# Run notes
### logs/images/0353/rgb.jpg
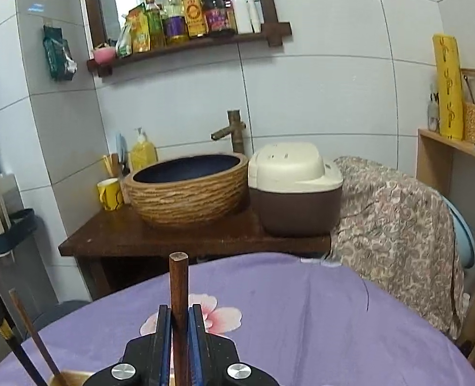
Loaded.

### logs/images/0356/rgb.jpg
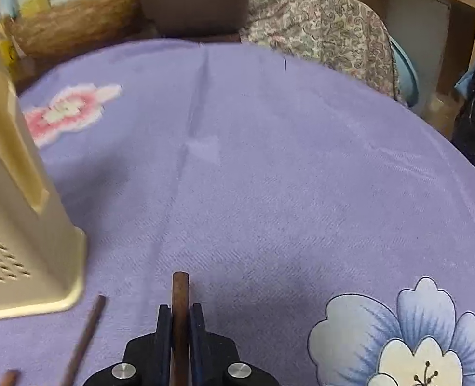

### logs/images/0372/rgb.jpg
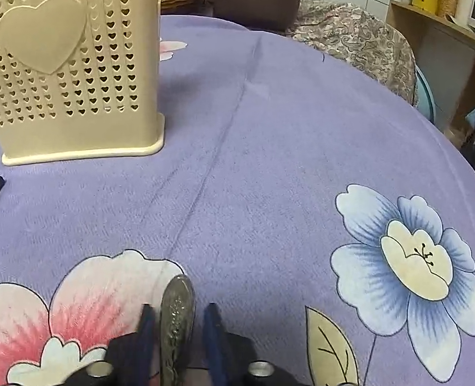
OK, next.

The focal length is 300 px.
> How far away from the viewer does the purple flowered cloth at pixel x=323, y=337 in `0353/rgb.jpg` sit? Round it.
roughly 39 cm
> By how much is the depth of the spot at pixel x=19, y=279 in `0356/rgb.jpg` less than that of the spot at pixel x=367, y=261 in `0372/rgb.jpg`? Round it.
5 cm
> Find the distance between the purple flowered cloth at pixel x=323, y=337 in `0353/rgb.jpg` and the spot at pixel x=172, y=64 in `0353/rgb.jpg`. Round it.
roughly 102 cm
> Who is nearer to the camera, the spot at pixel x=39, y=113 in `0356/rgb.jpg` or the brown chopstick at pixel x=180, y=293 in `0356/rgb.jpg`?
the brown chopstick at pixel x=180, y=293 in `0356/rgb.jpg`
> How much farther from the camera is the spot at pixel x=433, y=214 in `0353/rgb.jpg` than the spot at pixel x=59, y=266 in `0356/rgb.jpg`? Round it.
53 cm
